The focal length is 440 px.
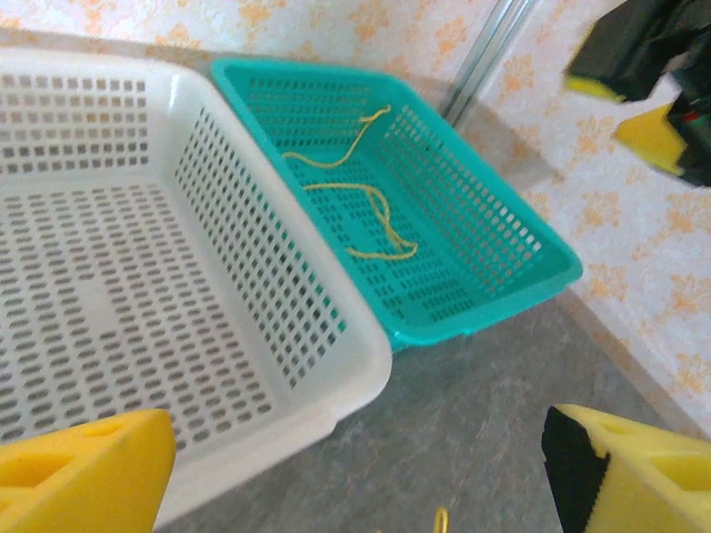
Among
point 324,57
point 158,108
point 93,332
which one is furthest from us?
point 324,57

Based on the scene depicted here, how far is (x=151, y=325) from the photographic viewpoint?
328 millimetres

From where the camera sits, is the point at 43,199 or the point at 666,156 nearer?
the point at 666,156

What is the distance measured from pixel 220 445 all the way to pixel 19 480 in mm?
236

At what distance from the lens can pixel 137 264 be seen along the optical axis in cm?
35.9

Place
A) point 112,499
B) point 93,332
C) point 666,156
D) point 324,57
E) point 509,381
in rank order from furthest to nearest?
point 324,57, point 509,381, point 93,332, point 666,156, point 112,499

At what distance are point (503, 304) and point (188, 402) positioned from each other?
0.795 ft

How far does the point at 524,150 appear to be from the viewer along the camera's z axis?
0.622 metres

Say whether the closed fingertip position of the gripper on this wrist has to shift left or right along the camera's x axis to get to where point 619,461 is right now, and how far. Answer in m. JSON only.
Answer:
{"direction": "right", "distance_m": 0.041}

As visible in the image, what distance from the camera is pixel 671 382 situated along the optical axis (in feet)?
1.734

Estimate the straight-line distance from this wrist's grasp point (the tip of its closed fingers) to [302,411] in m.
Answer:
0.140

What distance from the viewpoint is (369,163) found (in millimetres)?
593

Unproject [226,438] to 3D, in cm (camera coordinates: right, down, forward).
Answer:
(-8.4, 11.6, 29.6)

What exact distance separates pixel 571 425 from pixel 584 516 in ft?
0.051

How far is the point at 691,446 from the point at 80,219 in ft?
1.365

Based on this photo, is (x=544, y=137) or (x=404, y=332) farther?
(x=544, y=137)

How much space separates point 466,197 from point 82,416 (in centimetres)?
41.8

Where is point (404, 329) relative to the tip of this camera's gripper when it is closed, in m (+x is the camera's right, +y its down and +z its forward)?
(0.034, 0.005, 0.190)

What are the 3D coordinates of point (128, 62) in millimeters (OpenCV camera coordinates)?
(-187, -173, 366)

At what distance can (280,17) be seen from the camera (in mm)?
451

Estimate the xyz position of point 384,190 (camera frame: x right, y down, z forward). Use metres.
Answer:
(0.045, -0.100, 0.569)

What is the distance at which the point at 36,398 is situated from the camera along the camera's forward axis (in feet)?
0.885

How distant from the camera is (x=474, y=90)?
2.138ft

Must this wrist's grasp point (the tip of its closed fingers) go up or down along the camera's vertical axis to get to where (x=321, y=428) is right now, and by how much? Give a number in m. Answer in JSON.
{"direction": "down", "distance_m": 0.047}

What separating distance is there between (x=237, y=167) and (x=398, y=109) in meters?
0.282

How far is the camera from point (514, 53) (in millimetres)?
607

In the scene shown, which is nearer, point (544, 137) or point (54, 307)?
point (54, 307)
